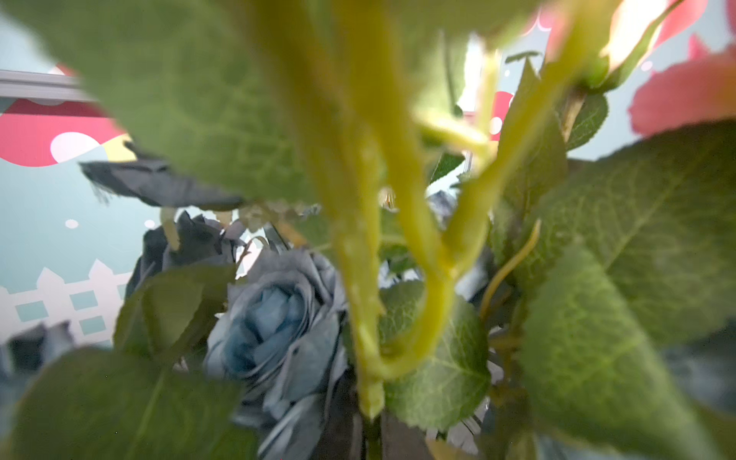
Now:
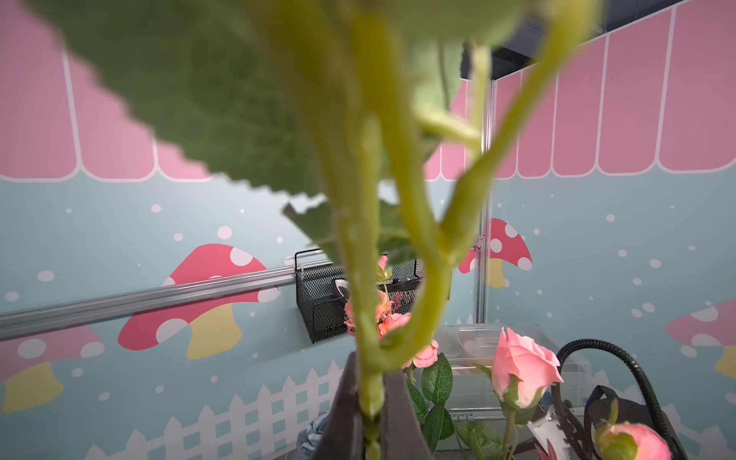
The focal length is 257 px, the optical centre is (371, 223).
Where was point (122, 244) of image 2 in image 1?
out of view
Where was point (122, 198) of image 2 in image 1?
out of view
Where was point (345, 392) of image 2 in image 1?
on the gripper
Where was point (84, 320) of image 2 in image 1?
out of view
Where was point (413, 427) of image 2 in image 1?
on the gripper
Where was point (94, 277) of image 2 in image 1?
out of view
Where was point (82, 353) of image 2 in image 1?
out of view
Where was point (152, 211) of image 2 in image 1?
out of view
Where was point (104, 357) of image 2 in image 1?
out of view
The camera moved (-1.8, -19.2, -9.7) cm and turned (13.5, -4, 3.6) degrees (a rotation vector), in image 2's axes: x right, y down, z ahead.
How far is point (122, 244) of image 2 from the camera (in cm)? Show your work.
Same point in image 1: out of view, so can't triangulate
Estimated depth ≈ 48.5 cm
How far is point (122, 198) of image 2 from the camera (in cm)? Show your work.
Same point in image 1: out of view, so can't triangulate
Estimated depth ≈ 48.1 cm
